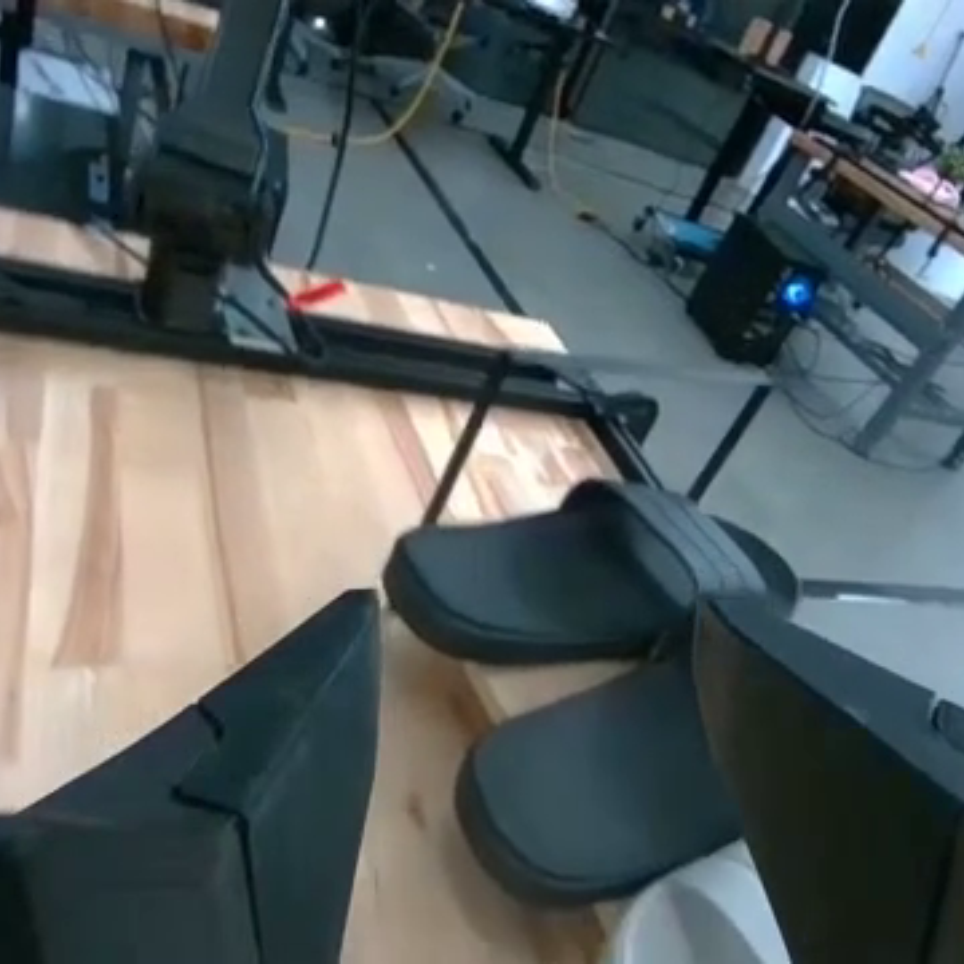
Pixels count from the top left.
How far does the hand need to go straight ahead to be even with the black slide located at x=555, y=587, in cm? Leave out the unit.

32.4

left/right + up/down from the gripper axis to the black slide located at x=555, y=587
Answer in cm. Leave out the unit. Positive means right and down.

(3.2, 16.7)

